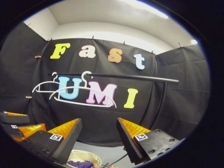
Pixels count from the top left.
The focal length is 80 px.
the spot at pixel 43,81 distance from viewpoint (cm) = 70.2
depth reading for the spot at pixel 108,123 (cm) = 88.0
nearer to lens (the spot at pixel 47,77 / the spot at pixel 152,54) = spot at pixel 47,77
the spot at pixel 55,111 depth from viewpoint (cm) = 75.6
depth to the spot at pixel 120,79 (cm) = 91.6
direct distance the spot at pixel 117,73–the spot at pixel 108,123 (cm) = 76.8
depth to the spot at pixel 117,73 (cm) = 91.7
